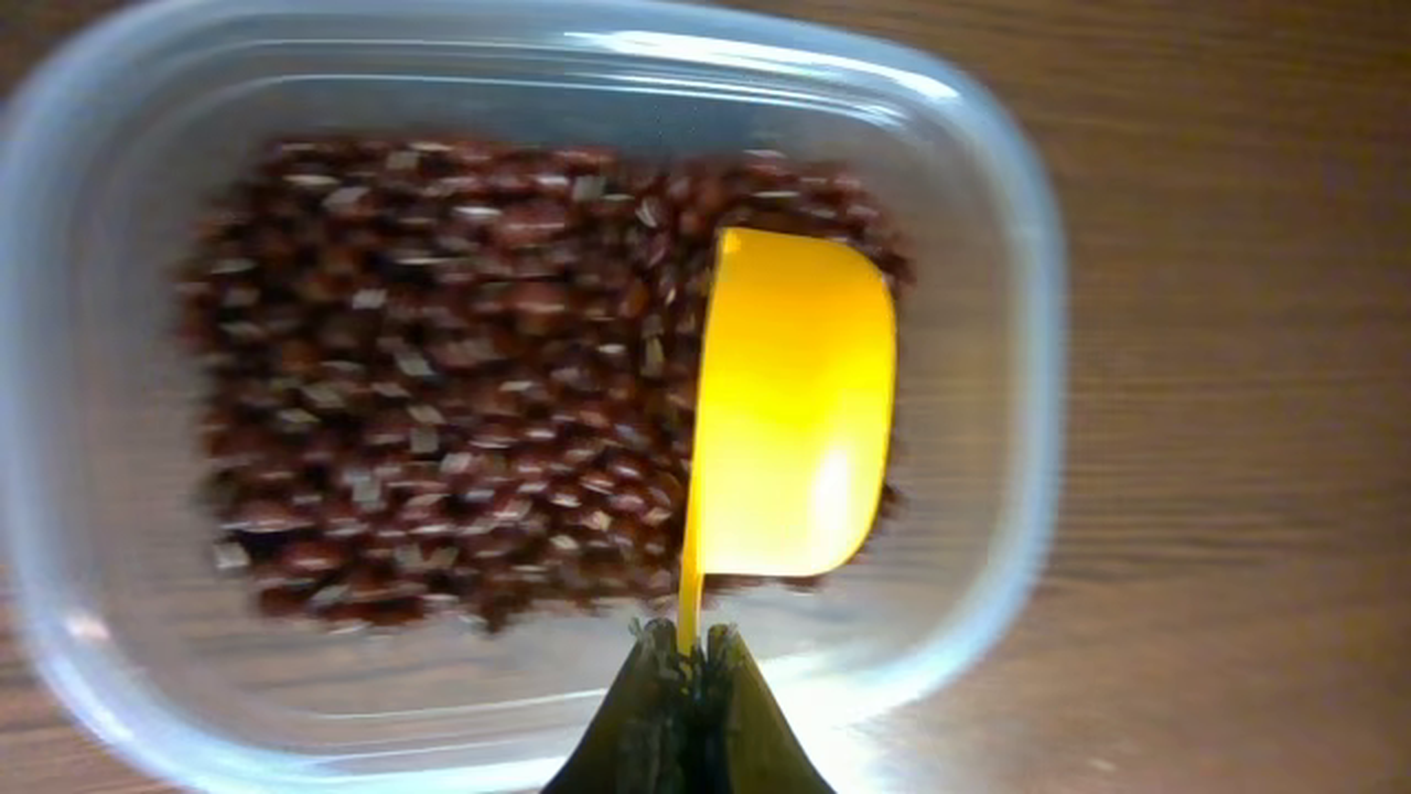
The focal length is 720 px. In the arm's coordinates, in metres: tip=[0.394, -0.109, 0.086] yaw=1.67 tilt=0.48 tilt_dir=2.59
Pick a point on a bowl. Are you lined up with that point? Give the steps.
Bowl: pixel (237, 704)
Going straight down, the gripper lands at: (620, 554)
Gap right in the image: about -0.081 m
Gap up in the image: about -0.041 m
Image right, in the arm's axes = (cos(yaw), sin(yaw)) = (cos(1.67), sin(1.67)) = (-0.099, 0.995)
Image up, in the arm's axes = (-sin(yaw), cos(yaw)) = (-0.995, -0.099)
Move = gap right * image right + gap up * image up = -0.081 * (-0.099, 0.995) + (-0.041) * (-0.995, -0.099) = (0.049, -0.077) m
New position = tip + move = (0.394, -0.109) + (0.049, -0.077) = (0.443, -0.186) m
Length of the move = sqrt(0.049^2 + (-0.077)^2) = 0.091 m
Lined up (within 0.02 m)? 0.091 >= 0.02, so no
